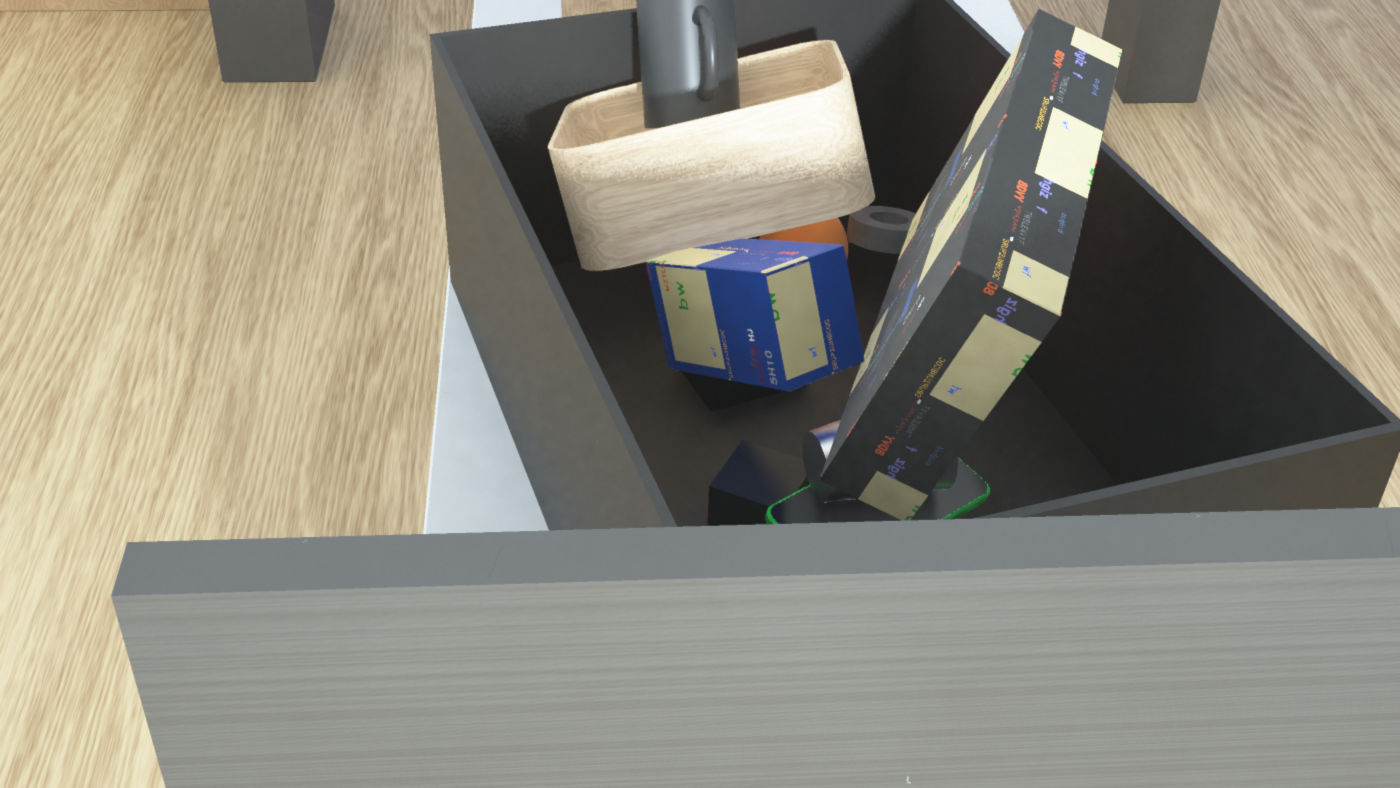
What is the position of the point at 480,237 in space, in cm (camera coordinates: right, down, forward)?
(-15.5, -11.0, 114.1)

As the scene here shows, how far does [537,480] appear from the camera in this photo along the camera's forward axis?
1104 millimetres

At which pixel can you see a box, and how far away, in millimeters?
[978,270], 813 millimeters

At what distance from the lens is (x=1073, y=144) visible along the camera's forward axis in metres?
0.911

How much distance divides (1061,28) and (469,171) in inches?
16.33

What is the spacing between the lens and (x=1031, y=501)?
1.128 metres

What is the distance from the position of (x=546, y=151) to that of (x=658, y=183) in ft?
0.784

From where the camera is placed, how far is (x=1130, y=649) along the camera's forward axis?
1.494 feet

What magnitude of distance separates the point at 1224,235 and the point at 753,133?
72.59 inches

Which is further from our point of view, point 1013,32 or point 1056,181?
point 1013,32

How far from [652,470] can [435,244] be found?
5.066ft

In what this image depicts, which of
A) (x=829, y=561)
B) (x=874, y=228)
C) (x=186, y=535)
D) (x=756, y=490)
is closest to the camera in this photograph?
(x=829, y=561)

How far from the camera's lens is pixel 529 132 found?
49.59 inches

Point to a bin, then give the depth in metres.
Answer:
(713, 162), 1.056 metres

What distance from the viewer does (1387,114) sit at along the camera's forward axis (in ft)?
9.958

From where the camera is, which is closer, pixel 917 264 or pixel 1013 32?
pixel 917 264

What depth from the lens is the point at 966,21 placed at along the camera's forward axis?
1.231 meters

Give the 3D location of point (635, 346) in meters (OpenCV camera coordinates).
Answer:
(-0.050, -0.037, 1.258)

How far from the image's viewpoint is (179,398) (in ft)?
7.492
